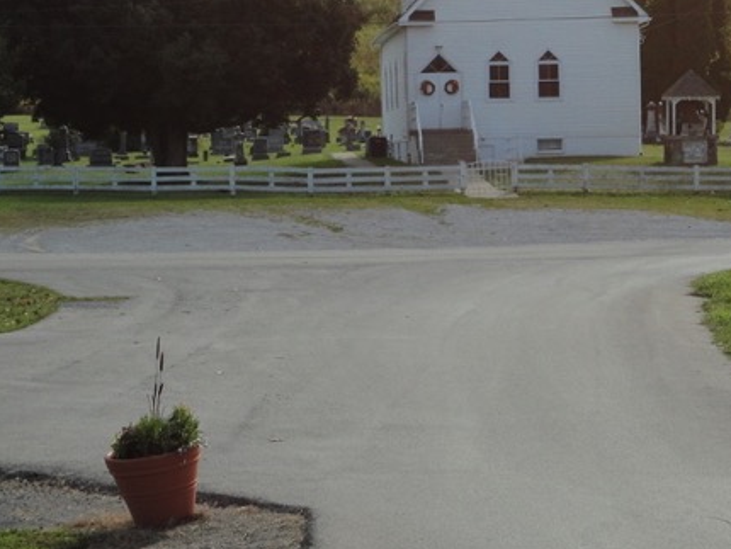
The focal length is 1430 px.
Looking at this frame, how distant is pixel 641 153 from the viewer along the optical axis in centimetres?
5012

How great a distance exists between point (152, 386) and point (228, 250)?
51.5 feet

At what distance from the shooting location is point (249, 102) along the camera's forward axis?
50.1 meters

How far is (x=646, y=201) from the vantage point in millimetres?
38984

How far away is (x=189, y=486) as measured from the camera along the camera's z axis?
9.45 metres

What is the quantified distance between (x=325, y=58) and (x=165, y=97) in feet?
19.3

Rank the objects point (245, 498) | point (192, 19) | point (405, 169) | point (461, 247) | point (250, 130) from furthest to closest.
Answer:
1. point (250, 130)
2. point (192, 19)
3. point (405, 169)
4. point (461, 247)
5. point (245, 498)

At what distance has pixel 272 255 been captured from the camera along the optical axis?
29313mm

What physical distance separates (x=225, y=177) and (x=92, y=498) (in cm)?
3300

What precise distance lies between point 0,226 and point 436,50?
17.6 metres

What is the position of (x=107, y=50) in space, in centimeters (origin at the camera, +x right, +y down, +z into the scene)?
(-877, -765, 4874)

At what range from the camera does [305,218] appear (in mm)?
36268

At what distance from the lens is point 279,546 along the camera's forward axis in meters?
8.97

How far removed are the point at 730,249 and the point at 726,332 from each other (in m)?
11.4

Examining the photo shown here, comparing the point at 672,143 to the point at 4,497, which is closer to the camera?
the point at 4,497

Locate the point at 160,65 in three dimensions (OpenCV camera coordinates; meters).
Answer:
(-6.92, -7.06, 48.28)

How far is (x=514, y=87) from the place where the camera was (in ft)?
158

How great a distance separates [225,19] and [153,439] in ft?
137

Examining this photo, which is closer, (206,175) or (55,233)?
(55,233)

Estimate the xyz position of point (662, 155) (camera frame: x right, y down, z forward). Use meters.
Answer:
(11.19, -4.48, 53.63)

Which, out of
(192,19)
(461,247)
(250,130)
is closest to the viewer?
(461,247)

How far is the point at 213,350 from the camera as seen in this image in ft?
58.0

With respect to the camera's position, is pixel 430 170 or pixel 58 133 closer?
pixel 430 170
